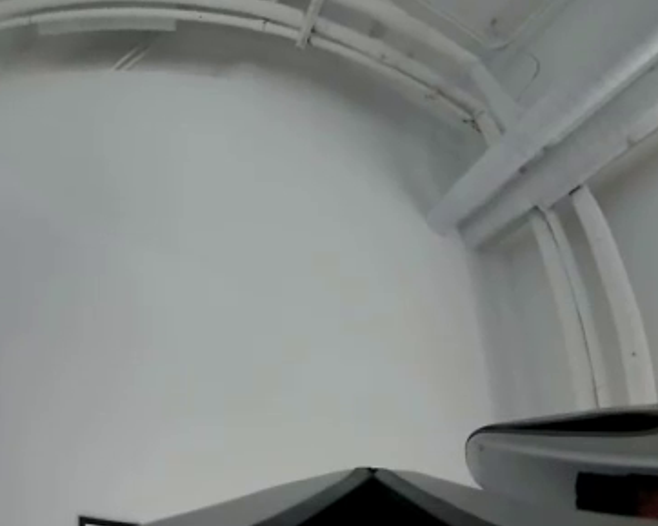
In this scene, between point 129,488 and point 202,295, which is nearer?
point 129,488

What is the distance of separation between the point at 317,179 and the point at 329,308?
0.55 m

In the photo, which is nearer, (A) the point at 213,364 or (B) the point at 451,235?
(A) the point at 213,364

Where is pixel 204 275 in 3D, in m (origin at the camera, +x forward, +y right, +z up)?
(0.779, -0.357, -0.026)

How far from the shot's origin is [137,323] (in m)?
0.66

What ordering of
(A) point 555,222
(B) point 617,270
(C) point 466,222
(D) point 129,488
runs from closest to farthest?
(D) point 129,488 < (B) point 617,270 < (A) point 555,222 < (C) point 466,222

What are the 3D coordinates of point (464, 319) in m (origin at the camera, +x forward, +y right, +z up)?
(1.013, 0.548, -0.212)

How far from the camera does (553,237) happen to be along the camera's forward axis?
0.92 metres

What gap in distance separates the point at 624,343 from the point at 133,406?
142.1cm

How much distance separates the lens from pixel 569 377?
825 millimetres

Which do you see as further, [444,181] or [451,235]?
[444,181]

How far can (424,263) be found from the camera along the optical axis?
1084 mm

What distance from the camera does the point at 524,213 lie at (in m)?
1.03

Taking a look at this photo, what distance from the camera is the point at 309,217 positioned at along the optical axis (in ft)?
3.30

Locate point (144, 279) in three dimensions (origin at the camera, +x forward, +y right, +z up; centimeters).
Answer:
(72.0, -51.5, -2.3)

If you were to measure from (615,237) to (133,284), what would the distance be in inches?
66.26

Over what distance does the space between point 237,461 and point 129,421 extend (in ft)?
0.93

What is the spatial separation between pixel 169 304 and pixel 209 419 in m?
0.32

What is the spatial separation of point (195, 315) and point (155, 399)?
0.782ft

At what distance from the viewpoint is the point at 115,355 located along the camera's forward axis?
1.957ft

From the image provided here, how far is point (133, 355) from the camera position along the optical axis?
0.61m

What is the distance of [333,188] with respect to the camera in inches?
44.15

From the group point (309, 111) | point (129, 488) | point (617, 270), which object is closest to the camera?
point (129, 488)
